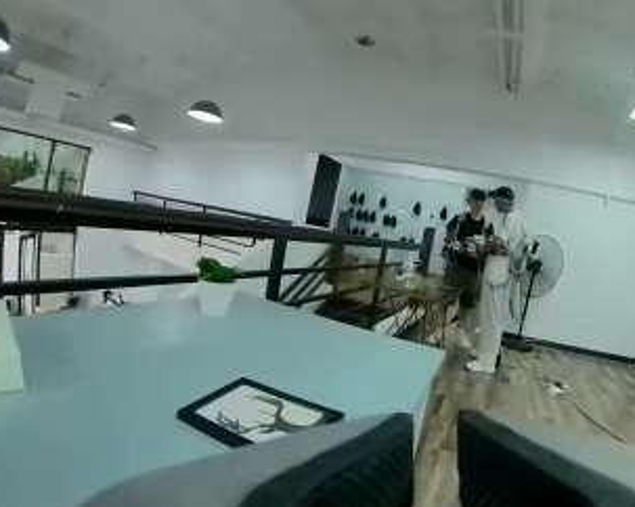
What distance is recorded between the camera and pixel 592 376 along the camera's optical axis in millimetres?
2218

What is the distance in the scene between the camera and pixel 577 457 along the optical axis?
0.05m

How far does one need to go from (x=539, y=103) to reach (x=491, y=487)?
462.9cm

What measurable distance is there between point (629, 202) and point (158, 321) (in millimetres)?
4573

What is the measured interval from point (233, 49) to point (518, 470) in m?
5.66

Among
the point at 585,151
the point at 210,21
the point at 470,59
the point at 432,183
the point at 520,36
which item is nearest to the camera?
the point at 520,36

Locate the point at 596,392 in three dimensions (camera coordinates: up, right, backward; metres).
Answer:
(-1.287, 2.329, -1.884)

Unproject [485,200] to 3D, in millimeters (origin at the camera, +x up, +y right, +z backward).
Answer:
(564, 1644, -2838)

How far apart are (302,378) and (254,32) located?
4.82 meters

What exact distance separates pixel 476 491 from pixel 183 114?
22.050 ft

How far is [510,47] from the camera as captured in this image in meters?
2.62

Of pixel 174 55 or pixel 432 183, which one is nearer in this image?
pixel 174 55

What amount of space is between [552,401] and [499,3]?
3501 mm

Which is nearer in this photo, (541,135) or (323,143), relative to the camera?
(541,135)

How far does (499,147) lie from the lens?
3.46 meters

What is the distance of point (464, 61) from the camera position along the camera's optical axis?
3.43 m

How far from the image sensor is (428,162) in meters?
3.96

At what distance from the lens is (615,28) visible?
1656 mm

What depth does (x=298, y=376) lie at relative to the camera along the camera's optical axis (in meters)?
0.63

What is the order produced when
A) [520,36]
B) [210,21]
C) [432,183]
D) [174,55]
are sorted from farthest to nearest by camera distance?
1. [432,183]
2. [174,55]
3. [210,21]
4. [520,36]

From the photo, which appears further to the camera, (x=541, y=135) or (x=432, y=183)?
(x=432, y=183)

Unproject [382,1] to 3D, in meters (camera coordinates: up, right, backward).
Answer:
(2.693, 0.478, -2.851)

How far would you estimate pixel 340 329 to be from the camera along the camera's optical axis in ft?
3.17
